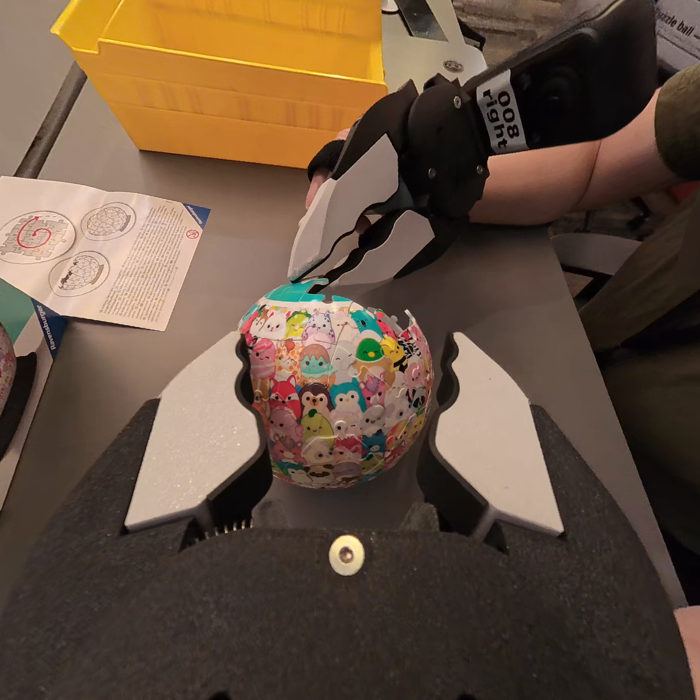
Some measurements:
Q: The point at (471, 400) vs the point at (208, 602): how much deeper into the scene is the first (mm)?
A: about 44 millimeters
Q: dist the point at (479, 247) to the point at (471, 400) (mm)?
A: about 313 millimeters
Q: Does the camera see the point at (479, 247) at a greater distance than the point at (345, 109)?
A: yes
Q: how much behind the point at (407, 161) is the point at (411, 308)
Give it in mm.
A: about 129 millimeters
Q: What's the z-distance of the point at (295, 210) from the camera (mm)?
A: about 331 millimeters
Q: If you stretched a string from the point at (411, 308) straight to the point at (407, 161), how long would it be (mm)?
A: about 149 millimeters
